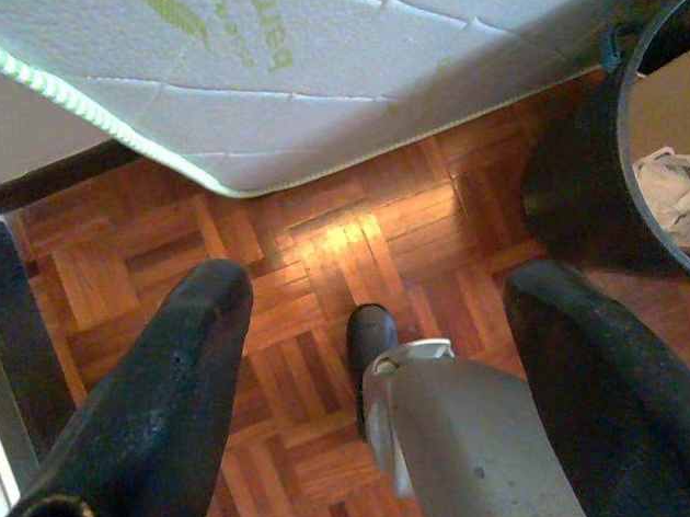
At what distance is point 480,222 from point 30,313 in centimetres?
66.0

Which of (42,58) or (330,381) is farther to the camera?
(330,381)

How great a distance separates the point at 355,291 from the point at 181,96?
400mm

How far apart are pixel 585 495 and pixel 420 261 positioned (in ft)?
1.865

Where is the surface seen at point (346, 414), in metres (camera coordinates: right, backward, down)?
(0.002, -0.632, 0.224)

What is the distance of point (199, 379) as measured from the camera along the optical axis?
6.6 cm

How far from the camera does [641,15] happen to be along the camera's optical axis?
0.396 metres

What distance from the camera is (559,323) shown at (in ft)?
0.259

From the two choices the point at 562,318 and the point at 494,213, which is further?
the point at 494,213

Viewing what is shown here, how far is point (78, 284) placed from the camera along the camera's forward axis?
0.644 metres

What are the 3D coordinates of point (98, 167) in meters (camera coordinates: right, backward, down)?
(-0.347, -0.620, -0.128)

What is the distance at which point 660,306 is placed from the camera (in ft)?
2.051

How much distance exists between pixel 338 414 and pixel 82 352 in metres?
0.383

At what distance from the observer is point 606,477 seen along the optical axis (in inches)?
2.67

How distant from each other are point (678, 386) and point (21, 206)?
784mm

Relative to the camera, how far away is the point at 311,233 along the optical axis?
64.0 cm

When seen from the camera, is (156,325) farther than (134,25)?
No

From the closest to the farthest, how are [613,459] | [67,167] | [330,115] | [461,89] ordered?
[613,459], [330,115], [461,89], [67,167]

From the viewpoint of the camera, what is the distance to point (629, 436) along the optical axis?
0.062 m

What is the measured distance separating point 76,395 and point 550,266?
2.393 feet

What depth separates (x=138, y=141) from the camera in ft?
1.062

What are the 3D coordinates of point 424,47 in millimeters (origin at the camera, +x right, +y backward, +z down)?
(62, -345, -165)

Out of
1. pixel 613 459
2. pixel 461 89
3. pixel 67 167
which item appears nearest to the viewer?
pixel 613 459
